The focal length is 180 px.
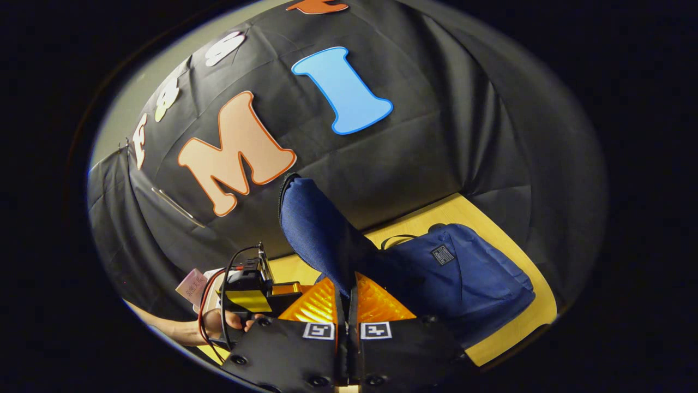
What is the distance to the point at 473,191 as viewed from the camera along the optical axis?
519 millimetres

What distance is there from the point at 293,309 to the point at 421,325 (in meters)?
0.075

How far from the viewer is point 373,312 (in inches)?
3.35

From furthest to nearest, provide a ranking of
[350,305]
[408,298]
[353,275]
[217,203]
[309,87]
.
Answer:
1. [217,203]
2. [309,87]
3. [408,298]
4. [353,275]
5. [350,305]

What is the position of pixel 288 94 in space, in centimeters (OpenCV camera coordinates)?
(-17.3, -34.2, 38.3)

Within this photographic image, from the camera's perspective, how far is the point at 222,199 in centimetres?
52.1

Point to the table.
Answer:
(506, 338)

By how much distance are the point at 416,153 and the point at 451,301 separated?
422 mm

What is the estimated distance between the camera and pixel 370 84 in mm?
364

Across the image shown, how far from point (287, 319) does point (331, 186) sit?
452mm

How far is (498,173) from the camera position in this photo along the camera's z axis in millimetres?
440

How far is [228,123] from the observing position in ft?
1.328

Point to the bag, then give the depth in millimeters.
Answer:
(463, 278), 228 millimeters

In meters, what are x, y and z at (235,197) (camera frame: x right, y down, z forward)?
(-0.403, -0.016, 0.526)

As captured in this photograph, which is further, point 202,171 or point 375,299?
point 202,171

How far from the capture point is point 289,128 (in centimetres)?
42.8

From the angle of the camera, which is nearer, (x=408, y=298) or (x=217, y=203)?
(x=408, y=298)

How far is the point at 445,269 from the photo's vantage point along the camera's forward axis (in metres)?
0.262

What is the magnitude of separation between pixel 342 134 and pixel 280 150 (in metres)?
0.183
